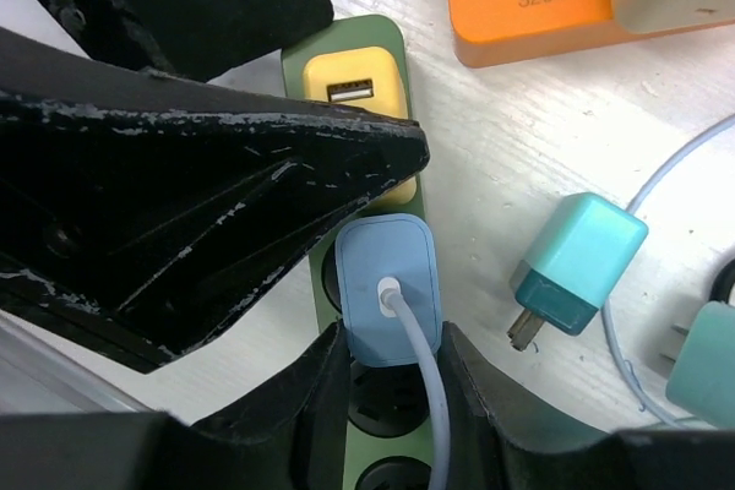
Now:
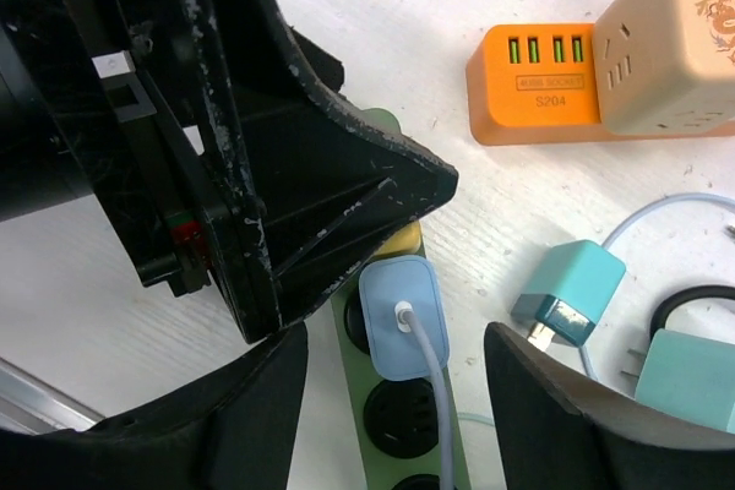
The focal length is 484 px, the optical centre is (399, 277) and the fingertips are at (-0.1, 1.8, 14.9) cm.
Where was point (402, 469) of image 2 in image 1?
[378, 449]
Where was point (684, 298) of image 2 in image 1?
out of view
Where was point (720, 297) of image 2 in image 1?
out of view
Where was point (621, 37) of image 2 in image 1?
out of view
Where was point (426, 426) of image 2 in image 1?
[409, 405]
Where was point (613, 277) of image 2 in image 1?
[623, 247]
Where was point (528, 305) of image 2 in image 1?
[518, 279]
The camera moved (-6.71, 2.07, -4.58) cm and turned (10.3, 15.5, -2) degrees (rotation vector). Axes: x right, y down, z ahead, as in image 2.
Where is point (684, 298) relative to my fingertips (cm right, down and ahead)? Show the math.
Match in image 1: out of view, so can't triangulate
Estimated depth ≈ 25.1 cm
Right of the camera ≈ 15.0 cm
Down from the camera ≈ 1.1 cm
Offset = (right, down, depth) - fingertips = (15.0, 1.1, 25.1) - (-0.1, 1.8, 14.9) = (15.1, -0.7, 10.2) cm
If I closed now, would that point be between the fingertips? no
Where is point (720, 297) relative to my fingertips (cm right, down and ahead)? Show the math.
Match in image 1: out of view, so can't triangulate
Estimated depth ≈ 24.9 cm
Right of the camera ≈ 16.8 cm
Down from the camera ≈ 1.0 cm
Offset = (right, down, depth) - fingertips = (16.8, 1.0, 24.9) - (-0.1, 1.8, 14.9) = (16.9, -0.8, 10.0) cm
If I closed now, would that point be between the fingertips? no
